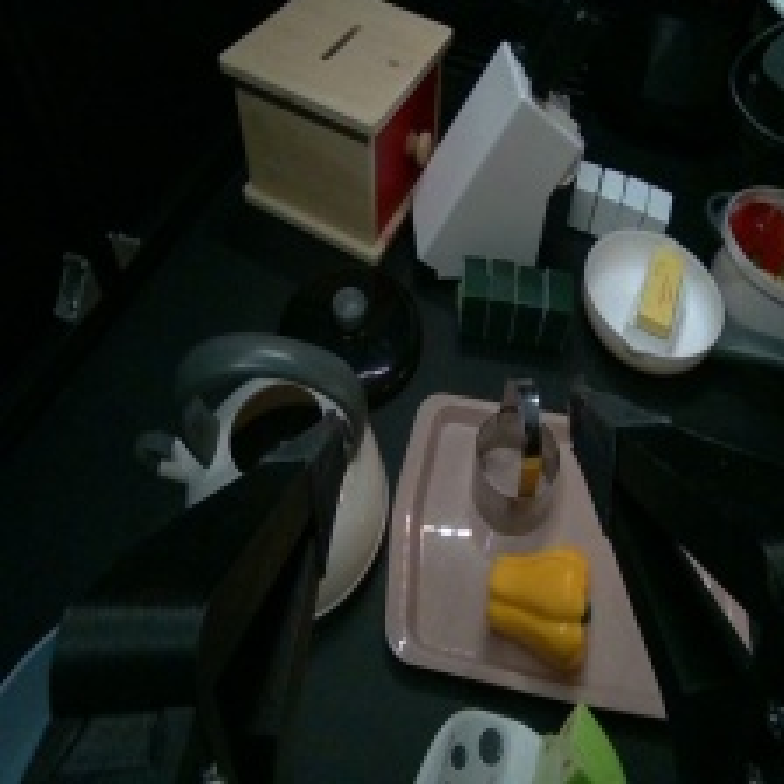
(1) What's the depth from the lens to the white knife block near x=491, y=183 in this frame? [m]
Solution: Somewhere near 0.404 m.
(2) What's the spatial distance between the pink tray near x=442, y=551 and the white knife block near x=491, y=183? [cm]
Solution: Roughly 19.8 cm in a straight line.
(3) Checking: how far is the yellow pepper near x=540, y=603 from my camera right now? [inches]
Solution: It's about 11.2 in away.
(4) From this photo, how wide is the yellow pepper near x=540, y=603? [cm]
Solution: Looks like 5.2 cm.
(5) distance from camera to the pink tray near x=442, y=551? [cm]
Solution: That's 33.6 cm.
